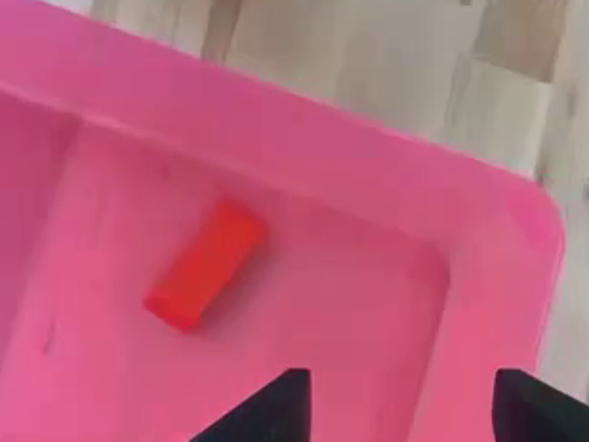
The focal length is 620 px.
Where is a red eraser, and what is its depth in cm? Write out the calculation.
Position in the image: (206, 263)
Edges: (164, 319), (250, 210)
Apparent size = √((250 - 164)² + (319 - 210)²) = 139 px
Physical size ≈ 5.1 cm
Distance from the camera = focal length × physical size / apparent size = 620 × 5.1 / 139 = 22.7 cm
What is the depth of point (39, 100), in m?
0.224
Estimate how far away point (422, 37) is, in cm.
26.1
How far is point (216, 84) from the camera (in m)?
0.182
